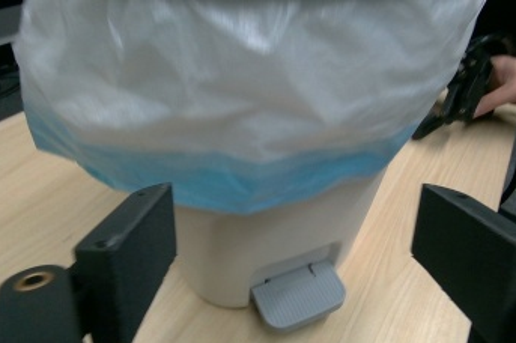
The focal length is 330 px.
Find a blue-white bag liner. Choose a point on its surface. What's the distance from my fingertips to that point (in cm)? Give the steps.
Where the fingertips would meet: at (294, 202), depth ≈ 11.4 cm
Blue-white bag liner: at (253, 101), depth ≈ 10.6 cm
Ahead = object depth - fingertip depth = 10.6 - 11.4 = -0.8 cm
Right of the fingertips ≈ -1.4 cm
Down from the fingertips ≈ -3.3 cm
Total distance = sqrt(ahead^2 + right^2 + down^2) = sqrt((-0.8)^2 + (-1.4)^2 + (-3.3)^2) = 3.7 cm
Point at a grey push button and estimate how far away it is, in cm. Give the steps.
Pixel: (300, 295)
Edge pixels: (261, 313), (338, 279)
Span in pixels = sqrt((338 - 261)^2 + (313 - 279)^2) = 84 px
Physical span ≈ 6.6 cm
Distance from the camera = focal length * physical span / span in pixels = 330 * 6.6 / 84 = 25.9 cm
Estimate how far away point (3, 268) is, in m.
0.294
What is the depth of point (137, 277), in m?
0.074
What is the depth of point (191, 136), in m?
0.113
